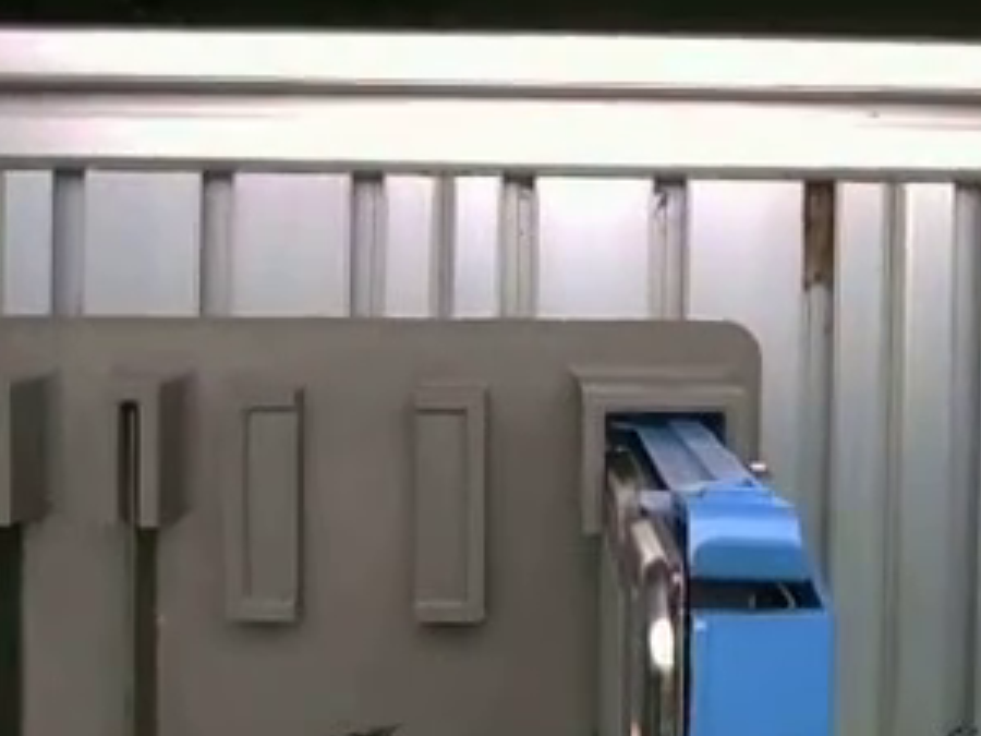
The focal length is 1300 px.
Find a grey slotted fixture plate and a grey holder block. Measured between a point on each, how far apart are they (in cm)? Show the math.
Grey slotted fixture plate: at (256, 534), depth ≈ 32.4 cm
Grey holder block: at (446, 492), depth ≈ 32.5 cm
Offset in the image plane ≈ 4.9 cm
Depth offset = 32.5 - 32.4 = 0.1 cm
Distance = sqrt(offset in the image plane^2 + depth offset^2) = sqrt(4.9^2 + 0.1^2) = 4.9 cm
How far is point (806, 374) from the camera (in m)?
0.344
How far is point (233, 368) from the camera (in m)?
0.330
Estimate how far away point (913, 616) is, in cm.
34.2
